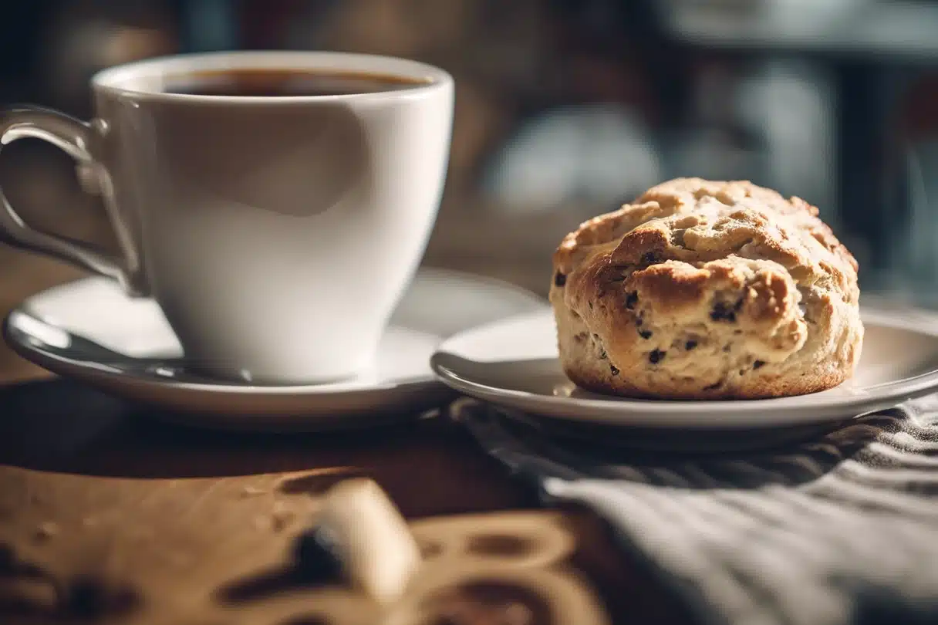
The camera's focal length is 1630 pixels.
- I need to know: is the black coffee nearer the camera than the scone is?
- No
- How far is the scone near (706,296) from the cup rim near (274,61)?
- 16.0 centimetres
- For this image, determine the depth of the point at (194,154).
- 36.7 centimetres
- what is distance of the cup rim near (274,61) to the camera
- 43.5 centimetres
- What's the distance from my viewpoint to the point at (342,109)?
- 36.8 centimetres
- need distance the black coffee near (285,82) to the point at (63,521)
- 15.7 centimetres
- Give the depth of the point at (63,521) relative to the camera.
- 31.6 centimetres
